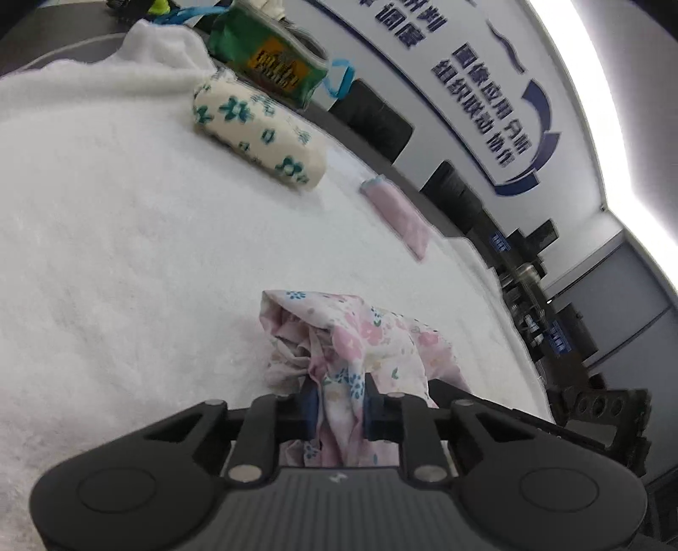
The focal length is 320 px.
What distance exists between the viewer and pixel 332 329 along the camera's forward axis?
0.427 feet

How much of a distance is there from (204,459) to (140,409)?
0.07 metres

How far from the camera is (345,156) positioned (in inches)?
22.96

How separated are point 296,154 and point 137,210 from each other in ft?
0.61

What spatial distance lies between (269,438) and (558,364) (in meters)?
2.53

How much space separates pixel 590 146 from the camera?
2.45m

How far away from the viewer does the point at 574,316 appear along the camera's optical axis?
84.87 inches

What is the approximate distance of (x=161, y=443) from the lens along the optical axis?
6.4cm

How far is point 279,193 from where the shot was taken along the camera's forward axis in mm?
309

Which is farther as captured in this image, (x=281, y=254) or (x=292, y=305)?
(x=281, y=254)

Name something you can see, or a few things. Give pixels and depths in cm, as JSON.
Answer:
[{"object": "pink floral garment", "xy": [348, 339], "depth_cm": 12.7}, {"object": "rolled teal-flowered cloth", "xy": [259, 132], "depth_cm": 26.9}, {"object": "folded pink cloth", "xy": [398, 216], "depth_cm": 51.5}, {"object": "white-covered table", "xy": [106, 254], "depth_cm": 13.2}]

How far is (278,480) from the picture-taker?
57mm

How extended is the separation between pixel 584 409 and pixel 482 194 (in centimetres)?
334.4

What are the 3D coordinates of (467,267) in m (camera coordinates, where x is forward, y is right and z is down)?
(0.813, 0.347, -0.113)

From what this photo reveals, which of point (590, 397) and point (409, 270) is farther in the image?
point (409, 270)

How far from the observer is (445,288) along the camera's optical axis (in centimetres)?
56.4

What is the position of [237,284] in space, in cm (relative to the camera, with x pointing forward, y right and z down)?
(19.6, -6.6, -1.5)

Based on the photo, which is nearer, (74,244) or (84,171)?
(74,244)
